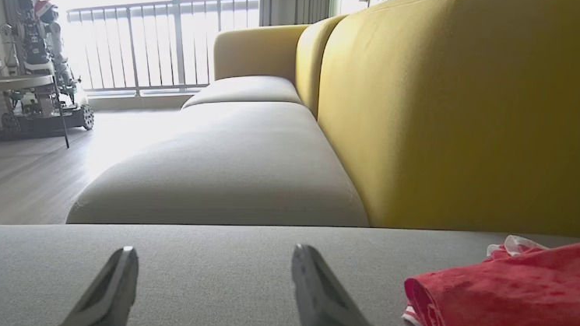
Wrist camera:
Out of the point at (409, 235) and the point at (277, 94), closest to the camera is the point at (409, 235).
The point at (128, 58) appears at a camera distance of 355 centimetres.
By my estimate, the point at (563, 43) is 55 centimetres from the camera.
The point at (334, 113) lies at roughly 116 centimetres from the camera.
